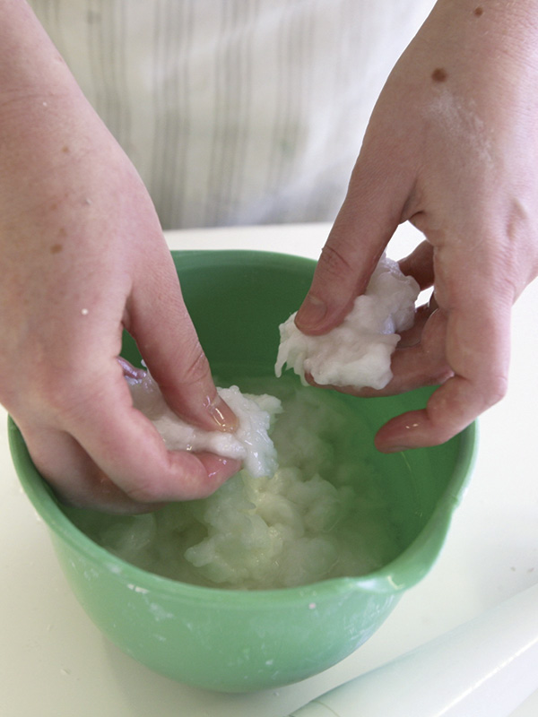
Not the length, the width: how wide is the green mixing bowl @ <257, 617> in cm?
18.5 centimeters
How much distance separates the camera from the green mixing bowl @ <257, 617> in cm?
40.6 centimeters
